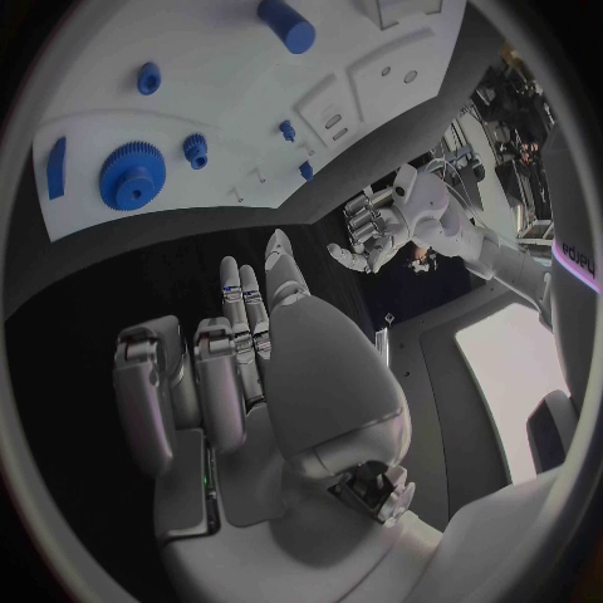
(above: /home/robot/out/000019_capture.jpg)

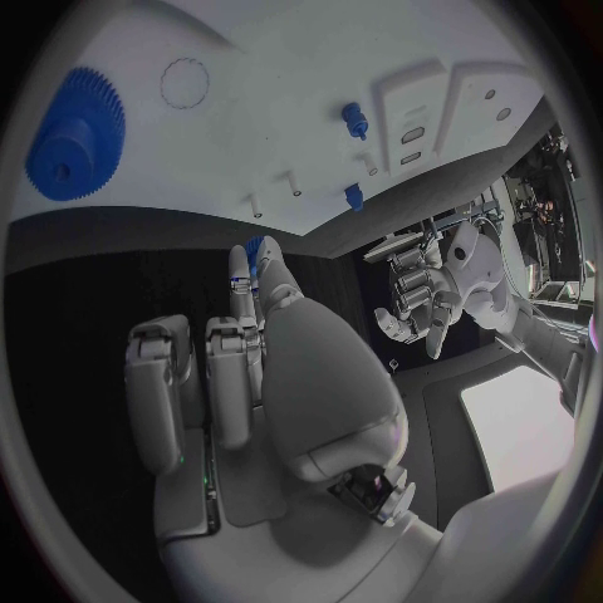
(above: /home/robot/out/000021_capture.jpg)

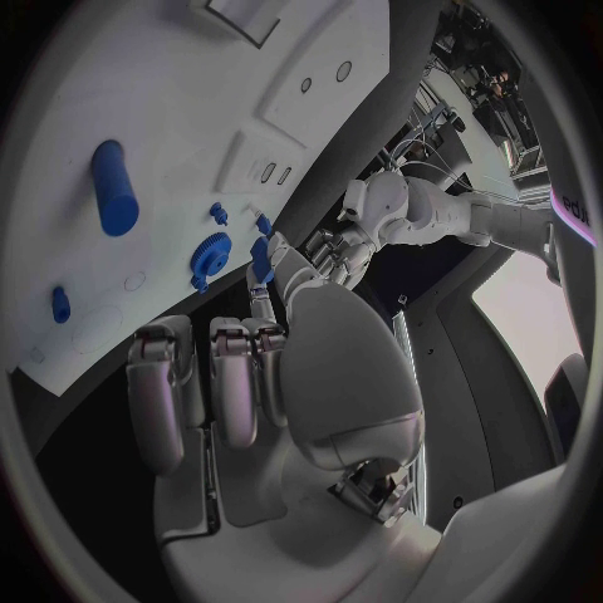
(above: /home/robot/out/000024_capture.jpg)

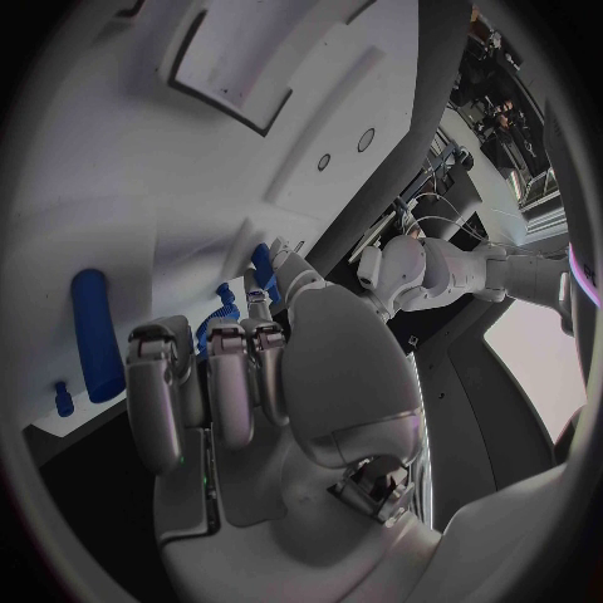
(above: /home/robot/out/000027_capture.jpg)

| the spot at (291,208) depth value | 131 mm. |
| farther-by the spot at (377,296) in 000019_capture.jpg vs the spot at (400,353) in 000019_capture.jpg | 755 mm. |
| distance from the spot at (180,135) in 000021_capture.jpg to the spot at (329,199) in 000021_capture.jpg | 183 mm. |
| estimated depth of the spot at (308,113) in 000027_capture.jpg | 75 mm. |
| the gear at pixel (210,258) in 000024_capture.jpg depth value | 196 mm. |
